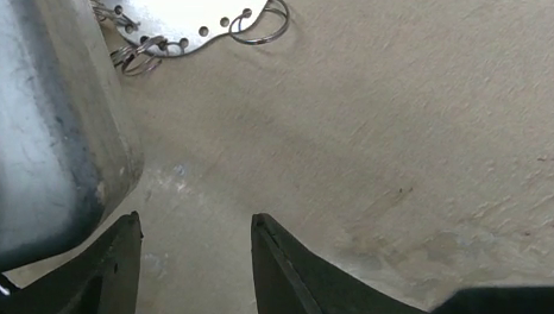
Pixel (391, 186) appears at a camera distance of 7.9 inches.
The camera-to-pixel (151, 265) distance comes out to 8.9 inches.
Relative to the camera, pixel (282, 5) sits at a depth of 7.9 inches.
